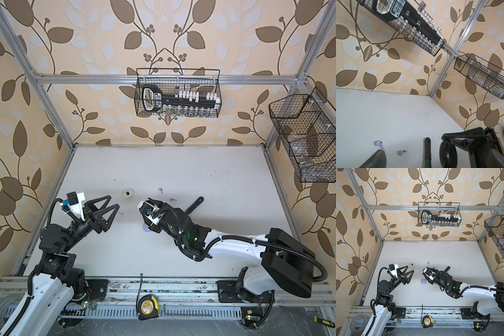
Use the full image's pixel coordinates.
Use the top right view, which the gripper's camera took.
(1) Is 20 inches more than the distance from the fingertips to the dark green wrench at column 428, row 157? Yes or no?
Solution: yes
